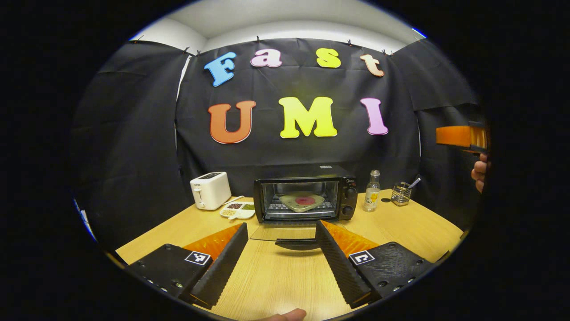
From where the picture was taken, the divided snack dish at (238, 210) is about 54.3 centimeters away.
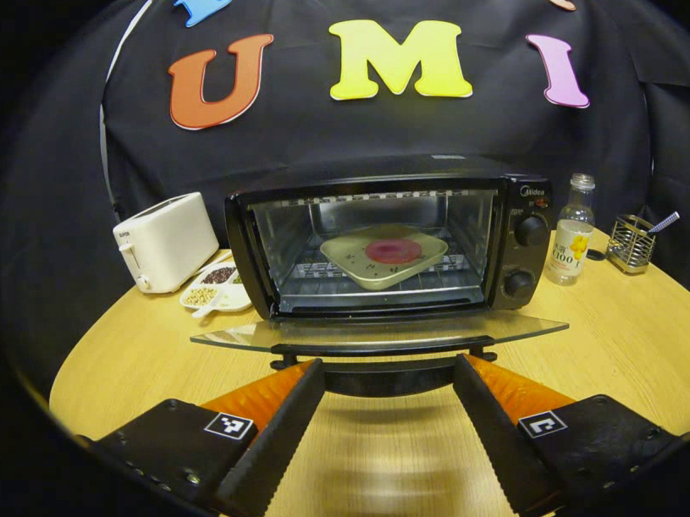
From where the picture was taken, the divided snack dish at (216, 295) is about 38.6 centimeters away.
